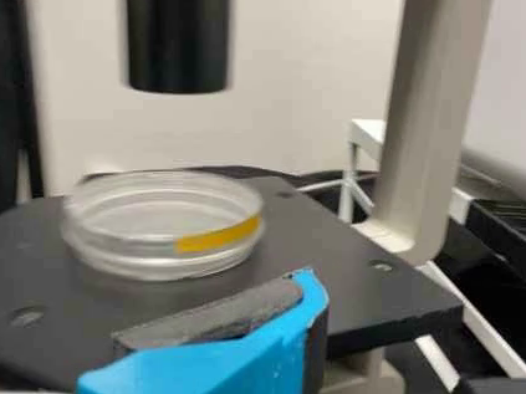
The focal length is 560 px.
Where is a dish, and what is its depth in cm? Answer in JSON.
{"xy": [164, 226], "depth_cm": 24.7}
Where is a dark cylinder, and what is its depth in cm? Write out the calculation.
Pixel: (177, 8)
Edges: (126, 7), (230, 7)
Span in pixels = 230 - 126 = 104 px
True span ≈ 4.1 cm
Depth = focal length · true span / span in pixels = 560 · 4.1 / 104 = 22.1 cm
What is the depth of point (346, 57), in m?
0.978
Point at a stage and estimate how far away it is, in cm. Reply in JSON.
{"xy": [367, 281], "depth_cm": 25.2}
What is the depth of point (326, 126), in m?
1.023
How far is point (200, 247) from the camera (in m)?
0.241
